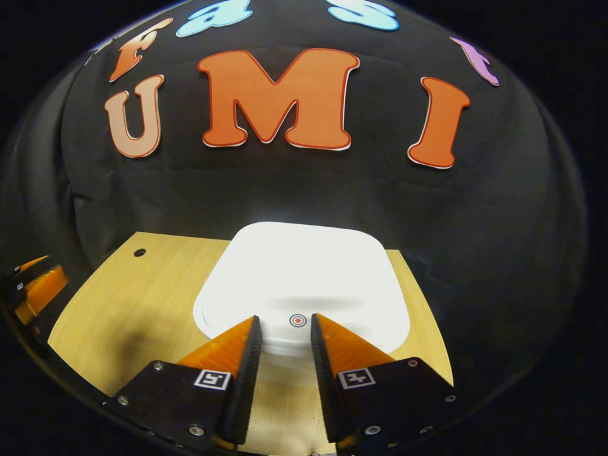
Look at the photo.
Question: Order point 435,183 and point 154,246 by distance to the camera: which is closest? Return JSON.
Answer: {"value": "point 435,183"}

Question: how far is it the table at 142,304 to point 132,314
I need it in mm. Return JSON.
Answer: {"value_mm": 51}

Question: how far away is the table at 142,304 from the camera in this shot
I need it in mm. Return JSON.
Answer: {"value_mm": 399}

Question: Depth reading at point 125,263, in mm? Return JSON.
Answer: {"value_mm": 504}

Question: Point 444,153 closer than point 164,282? Return JSON.
Answer: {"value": true}

Question: Which is nearer to us in this shot, point 389,369 or point 132,314? Return JSON.
Answer: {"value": "point 389,369"}

Question: How much distance lies between point 444,153 and point 164,282, point to point, in mm? Return JSON.
Answer: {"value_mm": 866}

